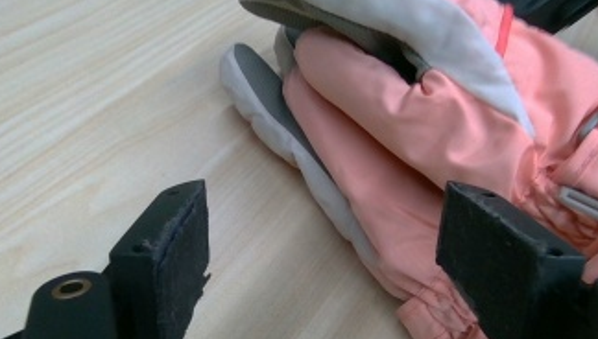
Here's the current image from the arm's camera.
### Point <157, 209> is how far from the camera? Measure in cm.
8.4 cm

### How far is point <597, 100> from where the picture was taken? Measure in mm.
151 mm

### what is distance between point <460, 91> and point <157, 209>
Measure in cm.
11.4 cm

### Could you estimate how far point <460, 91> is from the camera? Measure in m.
0.146 m

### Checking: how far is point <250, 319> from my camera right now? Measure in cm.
15.7 cm

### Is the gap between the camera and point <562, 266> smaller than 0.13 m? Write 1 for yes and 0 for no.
1

